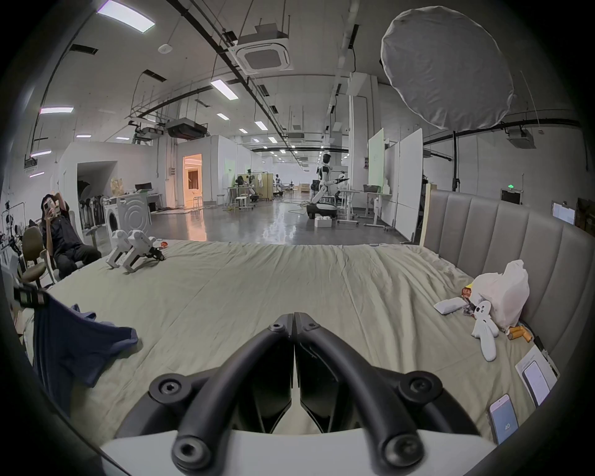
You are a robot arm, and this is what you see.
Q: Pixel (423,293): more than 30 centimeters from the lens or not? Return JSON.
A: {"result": true}
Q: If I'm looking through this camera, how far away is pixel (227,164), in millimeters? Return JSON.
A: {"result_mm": 6568}
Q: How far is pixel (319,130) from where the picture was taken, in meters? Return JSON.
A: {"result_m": 6.636}
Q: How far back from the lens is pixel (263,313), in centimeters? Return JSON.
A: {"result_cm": 43.0}
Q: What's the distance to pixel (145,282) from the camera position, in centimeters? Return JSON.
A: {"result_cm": 50.0}
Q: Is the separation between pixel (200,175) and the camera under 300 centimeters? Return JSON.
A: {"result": false}
